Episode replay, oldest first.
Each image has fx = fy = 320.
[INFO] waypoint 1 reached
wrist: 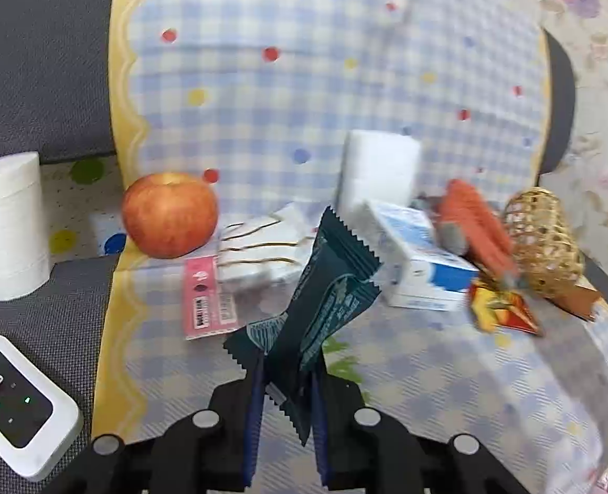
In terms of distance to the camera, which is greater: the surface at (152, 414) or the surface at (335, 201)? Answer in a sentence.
The surface at (335, 201) is more distant.

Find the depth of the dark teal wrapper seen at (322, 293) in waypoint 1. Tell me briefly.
Roughly 0.098 m from the viewpoint.

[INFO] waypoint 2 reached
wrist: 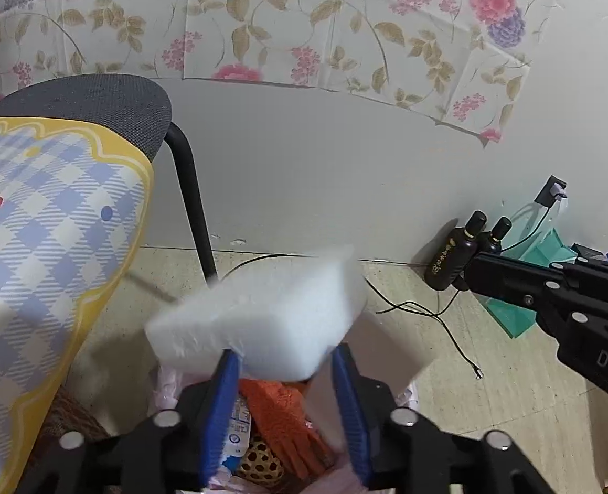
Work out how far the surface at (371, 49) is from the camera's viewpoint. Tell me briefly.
Around 0.432 m.

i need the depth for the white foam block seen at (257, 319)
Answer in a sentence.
It's roughly 0.105 m from the lens.

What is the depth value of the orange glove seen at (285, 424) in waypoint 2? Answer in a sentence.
It's roughly 0.369 m from the lens.

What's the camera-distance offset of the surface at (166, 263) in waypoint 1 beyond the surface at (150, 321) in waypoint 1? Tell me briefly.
0.049 m, approximately.

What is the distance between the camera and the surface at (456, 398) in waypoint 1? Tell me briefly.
About 0.169 m.

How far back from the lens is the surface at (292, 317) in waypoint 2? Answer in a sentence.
The camera is 0.105 m from the surface at (292, 317) in waypoint 2.

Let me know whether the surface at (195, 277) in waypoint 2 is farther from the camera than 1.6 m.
No

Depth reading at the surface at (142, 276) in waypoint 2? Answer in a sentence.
The depth is 0.652 m.

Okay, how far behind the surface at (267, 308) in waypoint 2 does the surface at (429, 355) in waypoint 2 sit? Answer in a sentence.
That's about 0.556 m.

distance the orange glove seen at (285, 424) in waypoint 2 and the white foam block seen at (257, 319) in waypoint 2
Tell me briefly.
About 0.333 m apart.

